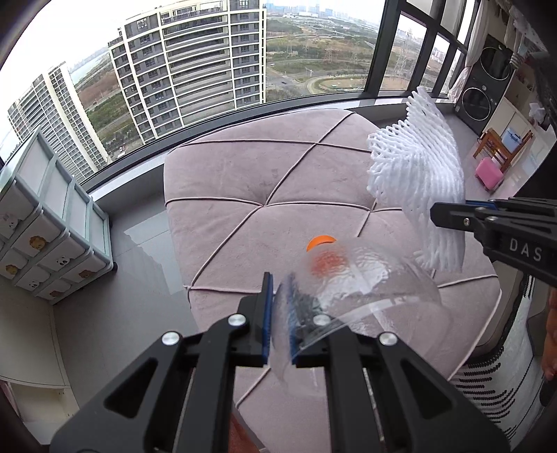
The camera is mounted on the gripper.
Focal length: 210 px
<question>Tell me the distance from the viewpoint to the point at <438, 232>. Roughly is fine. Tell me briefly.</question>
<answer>It's 17 cm away.</answer>
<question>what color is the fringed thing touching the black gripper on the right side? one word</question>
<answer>white</answer>
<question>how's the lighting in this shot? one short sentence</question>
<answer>Bright daylight comes in through the windows, and the sky is washed out.</answer>
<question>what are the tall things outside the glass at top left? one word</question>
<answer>buildings</answer>
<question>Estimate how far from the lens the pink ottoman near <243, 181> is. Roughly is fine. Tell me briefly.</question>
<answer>The camera is 35 cm from the pink ottoman near <243, 181>.</answer>
